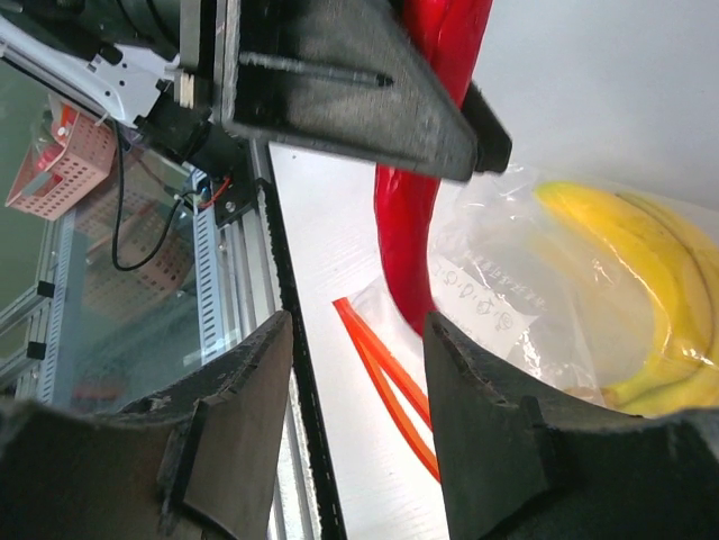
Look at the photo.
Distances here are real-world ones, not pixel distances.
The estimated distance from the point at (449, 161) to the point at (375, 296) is 12in.
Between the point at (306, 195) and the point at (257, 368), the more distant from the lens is the point at (306, 195).
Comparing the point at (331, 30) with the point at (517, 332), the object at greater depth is the point at (517, 332).
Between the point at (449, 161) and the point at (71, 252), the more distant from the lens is the point at (71, 252).
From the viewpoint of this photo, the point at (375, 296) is 17in away.
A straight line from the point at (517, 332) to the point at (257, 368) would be 8in long.
